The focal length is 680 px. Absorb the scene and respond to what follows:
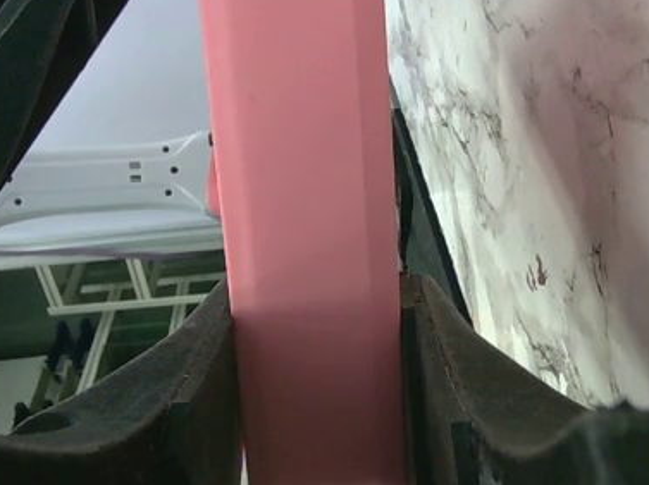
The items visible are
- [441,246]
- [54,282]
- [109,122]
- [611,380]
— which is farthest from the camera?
[54,282]

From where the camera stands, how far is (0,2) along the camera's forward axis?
0.169 m

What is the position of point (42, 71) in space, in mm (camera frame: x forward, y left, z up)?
(139, 58, 35)

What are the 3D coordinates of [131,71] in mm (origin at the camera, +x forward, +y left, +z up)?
(826, 235, 209)

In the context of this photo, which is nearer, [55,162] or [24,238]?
[55,162]

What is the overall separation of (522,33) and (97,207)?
1.366 ft

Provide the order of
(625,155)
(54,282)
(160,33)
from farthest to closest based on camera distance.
(54,282) > (160,33) > (625,155)

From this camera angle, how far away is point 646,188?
5.04 inches

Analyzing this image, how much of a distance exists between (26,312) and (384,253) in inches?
151.50

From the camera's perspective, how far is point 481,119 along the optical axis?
0.843 feet

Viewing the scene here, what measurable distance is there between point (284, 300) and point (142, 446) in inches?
1.95

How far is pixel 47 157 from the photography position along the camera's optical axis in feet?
1.699

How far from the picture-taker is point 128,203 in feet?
1.764

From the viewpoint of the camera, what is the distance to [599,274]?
0.513 feet

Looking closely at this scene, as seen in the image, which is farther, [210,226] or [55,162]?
[210,226]

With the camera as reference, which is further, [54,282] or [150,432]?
[54,282]

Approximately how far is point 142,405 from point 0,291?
12.628 ft

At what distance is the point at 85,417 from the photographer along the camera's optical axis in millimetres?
77

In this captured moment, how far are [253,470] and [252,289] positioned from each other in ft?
0.112

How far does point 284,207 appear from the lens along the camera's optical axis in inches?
4.46

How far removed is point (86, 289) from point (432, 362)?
3.427 metres

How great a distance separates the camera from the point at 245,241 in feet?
0.379

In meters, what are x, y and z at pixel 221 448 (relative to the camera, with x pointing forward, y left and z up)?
(0.105, 0.016, -0.031)
